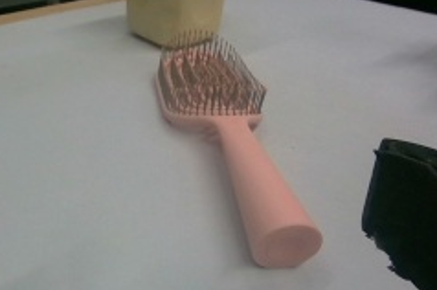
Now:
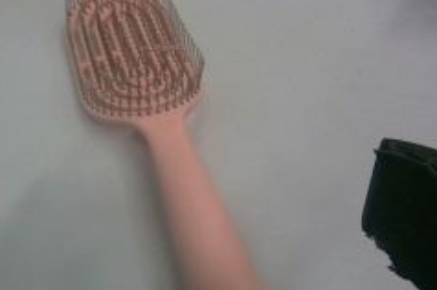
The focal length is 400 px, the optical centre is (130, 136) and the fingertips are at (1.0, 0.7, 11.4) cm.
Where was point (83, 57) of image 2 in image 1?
[168, 84]
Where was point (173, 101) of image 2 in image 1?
[239, 113]
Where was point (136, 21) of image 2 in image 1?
[213, 67]
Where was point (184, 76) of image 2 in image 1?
[249, 102]
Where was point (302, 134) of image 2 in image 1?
[346, 158]
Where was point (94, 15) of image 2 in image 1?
[181, 64]
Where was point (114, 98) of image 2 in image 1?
[192, 106]
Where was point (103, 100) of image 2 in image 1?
[182, 108]
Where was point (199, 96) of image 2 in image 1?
[260, 116]
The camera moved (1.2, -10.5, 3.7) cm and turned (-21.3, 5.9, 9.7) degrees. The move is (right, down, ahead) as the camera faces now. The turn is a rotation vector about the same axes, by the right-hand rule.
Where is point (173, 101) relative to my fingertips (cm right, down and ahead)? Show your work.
Same point in image 1: (239, 113)
Lens distortion: small
With the camera's turn undone = (239, 113) rotated by (21.3, -5.9, -9.7) degrees = (185, -61)
Disparity in y = -61 - 101 = -162 px
Pixels from centre = -61 - 136 = -197 px
Depth = (focal length * move down - pixels from centre * move ahead) / disparity = (400 * (-10.5) - (-197) * 3.7) / (-162) = (-4200 - (-728.9)) / (-162) = -3471.1 / (-162) = 21.4 cm
Right of the camera = (x - centre x) * depth / focal length = (173 - 130) * 21.4 / 400 = 2.3 cm
Down from the camera = (y - centre y) * depth / focal length = (101 - 136) * 21.4 / 400 = -1.9 cm
From the fingertips = (right, down, depth) - fingertips = (2.3, -1.9, 21.4) - (1.0, 0.7, 11.4) = (1.3, -2.6, 10.0) cm
Between the fingers? no
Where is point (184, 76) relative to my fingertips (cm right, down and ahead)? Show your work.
Same point in image 1: (249, 102)
Lens distortion: small
With the camera's turn undone = (249, 102) rotated by (21.3, -5.9, -9.7) degrees = (195, -76)
Disparity in y = -76 - 76 = -152 px
Pixels from centre = -76 - 136 = -212 px
Depth = (focal length * move down - pixels from centre * move ahead) / disparity = (400 * (-10.5) - (-212) * 3.7) / (-152) = (-4200 - (-784.4)) / (-152) = -3415.6 / (-152) = 22.5 cm
Right of the camera = (x - centre x) * depth / focal length = (184 - 130) * 22.5 / 400 = 3.0 cm
Down from the camera = (y - centre y) * depth / focal length = (76 - 136) * 22.5 / 400 = -3.4 cm
From the fingertips = (right, down, depth) - fingertips = (3.0, -3.4, 22.5) - (1.0, 0.7, 11.4) = (2.0, -4.1, 11.1) cm
Between the fingers? no
